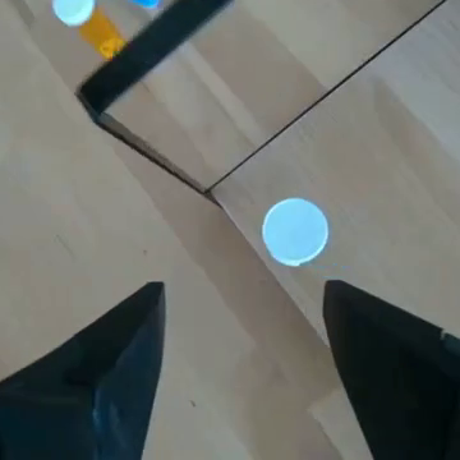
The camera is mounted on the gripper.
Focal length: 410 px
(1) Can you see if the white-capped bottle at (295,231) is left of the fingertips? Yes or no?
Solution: no
